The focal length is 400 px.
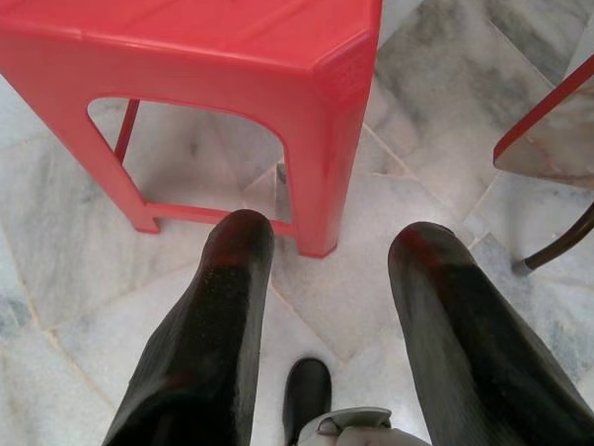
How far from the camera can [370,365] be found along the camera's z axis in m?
0.631

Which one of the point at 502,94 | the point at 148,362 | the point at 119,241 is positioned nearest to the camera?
the point at 148,362

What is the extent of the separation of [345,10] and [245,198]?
0.468m

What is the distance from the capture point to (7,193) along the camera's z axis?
682mm

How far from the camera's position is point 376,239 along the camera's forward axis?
68.3 cm

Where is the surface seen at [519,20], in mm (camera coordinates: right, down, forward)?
(448, -408, 796)

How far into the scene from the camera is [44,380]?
0.621m

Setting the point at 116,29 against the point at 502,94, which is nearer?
the point at 116,29

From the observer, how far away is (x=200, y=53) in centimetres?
23.4

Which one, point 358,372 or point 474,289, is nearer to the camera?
point 474,289

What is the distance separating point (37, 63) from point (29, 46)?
0.015 m

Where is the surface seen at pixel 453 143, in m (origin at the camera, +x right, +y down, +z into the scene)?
(0.287, -0.146, 0.730)

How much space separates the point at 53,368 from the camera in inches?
24.59

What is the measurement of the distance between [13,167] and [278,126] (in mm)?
626

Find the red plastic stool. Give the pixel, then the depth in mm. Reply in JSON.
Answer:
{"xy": [231, 47], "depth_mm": 235}

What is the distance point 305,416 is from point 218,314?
22.70 inches

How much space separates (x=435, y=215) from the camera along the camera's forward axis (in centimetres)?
69.7

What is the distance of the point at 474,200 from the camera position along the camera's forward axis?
0.706 m
